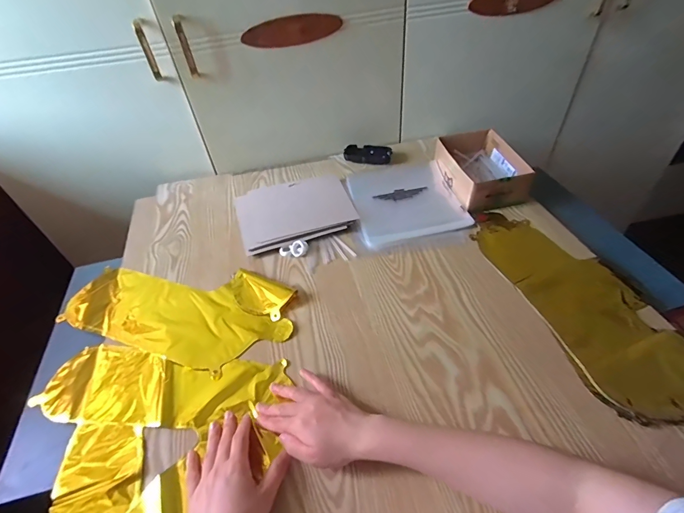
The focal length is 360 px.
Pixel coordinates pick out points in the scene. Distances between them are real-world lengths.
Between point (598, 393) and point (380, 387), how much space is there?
0.905ft

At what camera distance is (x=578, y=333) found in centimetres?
51.5

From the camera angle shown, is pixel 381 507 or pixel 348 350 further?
pixel 348 350

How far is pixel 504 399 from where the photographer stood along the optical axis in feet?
1.510

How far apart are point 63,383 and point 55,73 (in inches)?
23.15

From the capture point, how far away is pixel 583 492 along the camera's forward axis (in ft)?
1.038

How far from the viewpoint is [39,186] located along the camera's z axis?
0.831 meters

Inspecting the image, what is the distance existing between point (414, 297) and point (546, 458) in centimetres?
27.7

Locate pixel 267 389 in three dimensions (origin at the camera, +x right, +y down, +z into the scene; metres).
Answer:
(-0.101, 0.179, 0.487)

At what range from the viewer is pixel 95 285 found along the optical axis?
2.133ft

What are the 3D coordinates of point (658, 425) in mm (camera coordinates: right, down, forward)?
(379, 202, 432)

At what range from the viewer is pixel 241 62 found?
2.368 feet

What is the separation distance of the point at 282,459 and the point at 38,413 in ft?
1.198

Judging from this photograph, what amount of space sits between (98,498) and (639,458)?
0.605m

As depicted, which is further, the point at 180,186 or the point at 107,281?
the point at 180,186

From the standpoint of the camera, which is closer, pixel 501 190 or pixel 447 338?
pixel 447 338

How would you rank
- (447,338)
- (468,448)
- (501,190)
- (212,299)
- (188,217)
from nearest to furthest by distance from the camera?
(468,448), (447,338), (212,299), (501,190), (188,217)

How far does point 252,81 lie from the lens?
2.476ft

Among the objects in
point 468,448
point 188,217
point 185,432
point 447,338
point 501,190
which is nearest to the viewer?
point 468,448

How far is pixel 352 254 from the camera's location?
25.89 inches

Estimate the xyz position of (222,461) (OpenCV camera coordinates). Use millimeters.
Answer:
(-131, 225, 396)

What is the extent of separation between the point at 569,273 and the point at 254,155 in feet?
2.292

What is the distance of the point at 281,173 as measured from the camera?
86.0 centimetres
